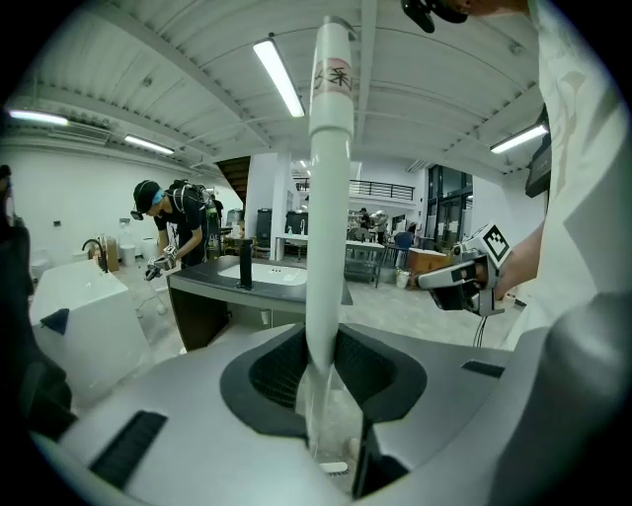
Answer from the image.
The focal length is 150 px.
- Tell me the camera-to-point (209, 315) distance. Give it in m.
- 0.81 m
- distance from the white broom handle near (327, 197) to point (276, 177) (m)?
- 3.24 m
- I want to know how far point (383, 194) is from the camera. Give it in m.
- 6.56 m
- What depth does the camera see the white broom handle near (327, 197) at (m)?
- 0.07 m
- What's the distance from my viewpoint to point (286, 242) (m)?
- 3.16 m
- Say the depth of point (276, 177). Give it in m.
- 2.82 m
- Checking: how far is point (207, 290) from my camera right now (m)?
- 0.52 m
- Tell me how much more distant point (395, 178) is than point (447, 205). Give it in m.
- 1.45 m
